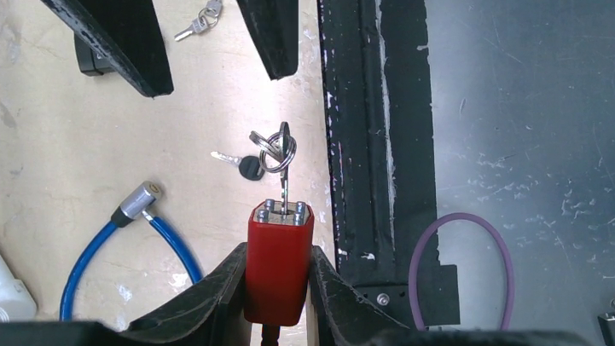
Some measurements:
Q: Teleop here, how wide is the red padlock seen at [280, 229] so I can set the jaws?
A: 1.8 centimetres.
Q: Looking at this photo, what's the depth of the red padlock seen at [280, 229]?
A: 10.2 centimetres.
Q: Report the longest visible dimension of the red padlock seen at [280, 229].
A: 3.3 centimetres.
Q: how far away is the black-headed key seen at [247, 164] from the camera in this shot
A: 40.5 centimetres.
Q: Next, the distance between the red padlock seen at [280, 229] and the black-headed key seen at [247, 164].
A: 31.0 centimetres.
